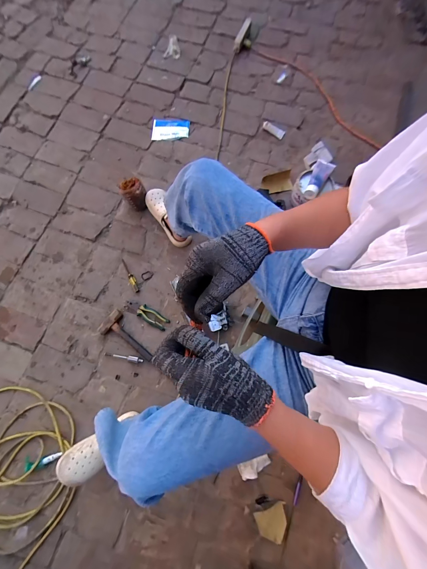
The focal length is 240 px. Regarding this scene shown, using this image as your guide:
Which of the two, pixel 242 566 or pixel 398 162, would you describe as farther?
pixel 242 566

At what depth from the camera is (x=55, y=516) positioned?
0.79m

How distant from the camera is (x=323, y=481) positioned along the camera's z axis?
28.0 cm

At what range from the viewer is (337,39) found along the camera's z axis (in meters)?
1.27

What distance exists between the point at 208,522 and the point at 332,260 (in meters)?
0.92

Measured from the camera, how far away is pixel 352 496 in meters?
0.27

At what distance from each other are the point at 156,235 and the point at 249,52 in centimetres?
114.8

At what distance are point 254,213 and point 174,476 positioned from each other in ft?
1.68

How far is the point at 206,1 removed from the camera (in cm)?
138.9

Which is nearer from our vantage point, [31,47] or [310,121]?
[310,121]

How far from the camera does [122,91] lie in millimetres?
1216

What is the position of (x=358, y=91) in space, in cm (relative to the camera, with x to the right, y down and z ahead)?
(71.5, -95.4, 119.8)

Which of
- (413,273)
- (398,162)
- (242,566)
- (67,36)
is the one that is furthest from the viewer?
(67,36)

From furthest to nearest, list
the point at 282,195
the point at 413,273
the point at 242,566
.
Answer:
the point at 282,195, the point at 242,566, the point at 413,273

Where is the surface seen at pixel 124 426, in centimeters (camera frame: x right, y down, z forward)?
(-25.4, 40.6, 69.6)

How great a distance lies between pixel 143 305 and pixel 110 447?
1.648 ft

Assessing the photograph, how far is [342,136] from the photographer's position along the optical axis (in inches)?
44.29

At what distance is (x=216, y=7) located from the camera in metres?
1.37

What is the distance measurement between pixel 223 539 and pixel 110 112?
1.78m

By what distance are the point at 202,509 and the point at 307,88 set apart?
1816 millimetres

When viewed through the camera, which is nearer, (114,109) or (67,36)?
(114,109)

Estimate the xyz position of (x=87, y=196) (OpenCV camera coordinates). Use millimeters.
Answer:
(-547, -384, 1058)

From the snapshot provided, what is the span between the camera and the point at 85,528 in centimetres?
78.1
